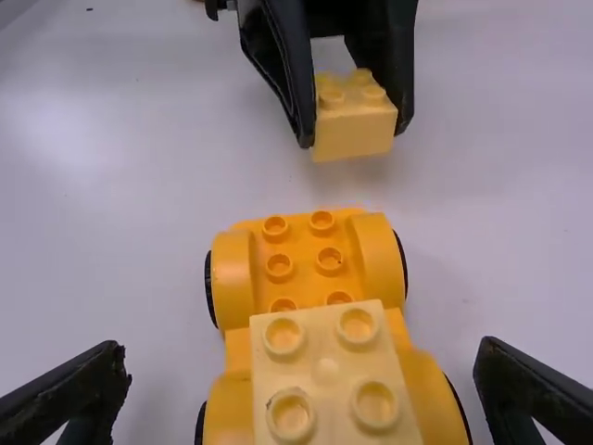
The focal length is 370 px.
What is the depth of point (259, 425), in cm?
7.0
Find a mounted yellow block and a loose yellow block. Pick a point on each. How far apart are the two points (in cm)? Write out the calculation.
Mounted yellow block: at (323, 367), depth ≈ 7.6 cm
Loose yellow block: at (353, 134), depth ≈ 13.8 cm
Offset in the image plane ≈ 6.6 cm
Depth offset = 13.8 - 7.6 = 6.2 cm
Total distance = sqrt(offset in the image plane^2 + depth offset^2) = sqrt(6.6^2 + 6.2^2) = 9.1 cm
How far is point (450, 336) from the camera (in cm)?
11.9
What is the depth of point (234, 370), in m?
0.094
